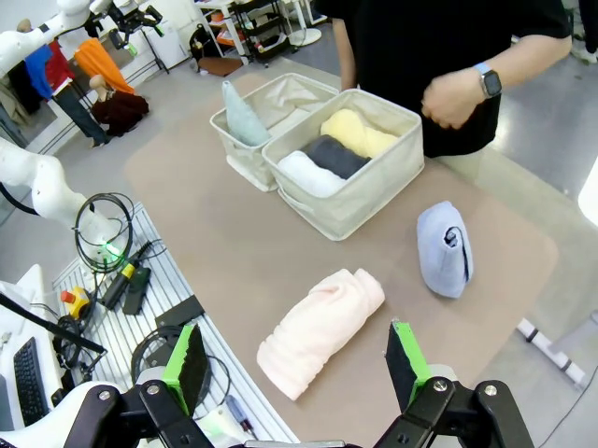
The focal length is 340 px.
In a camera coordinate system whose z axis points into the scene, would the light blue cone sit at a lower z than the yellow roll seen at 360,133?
yes

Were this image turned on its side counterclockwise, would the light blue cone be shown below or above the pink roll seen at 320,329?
above

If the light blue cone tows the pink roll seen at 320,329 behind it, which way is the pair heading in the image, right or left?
right

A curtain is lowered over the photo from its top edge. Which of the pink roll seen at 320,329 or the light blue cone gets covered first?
the light blue cone

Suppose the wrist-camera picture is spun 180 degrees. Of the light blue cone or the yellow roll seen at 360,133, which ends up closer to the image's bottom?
the yellow roll

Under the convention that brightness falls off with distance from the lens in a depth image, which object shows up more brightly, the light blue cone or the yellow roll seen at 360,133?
the light blue cone

